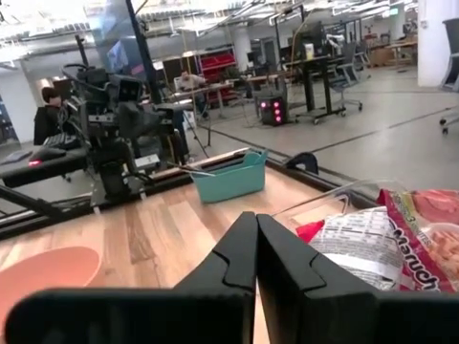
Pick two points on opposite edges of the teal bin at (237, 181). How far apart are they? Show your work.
Real size ≈ 14.3 cm
Edge pixels: (197, 193), (264, 167)
Size in the image = sqrt((264 - 197)^2 + (193 - 167)^2) = 72 px
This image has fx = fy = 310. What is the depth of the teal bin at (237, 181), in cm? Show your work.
Distance = focal length * real size / size in the image = 310 * 14.3 / 72 = 61.6 cm
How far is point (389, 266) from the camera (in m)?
0.22
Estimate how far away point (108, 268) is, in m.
0.47
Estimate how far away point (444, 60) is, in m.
4.74
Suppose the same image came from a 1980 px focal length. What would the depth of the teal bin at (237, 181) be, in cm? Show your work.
Distance = focal length * real size / size in the image = 1980 * 14.3 / 72 = 393.2 cm
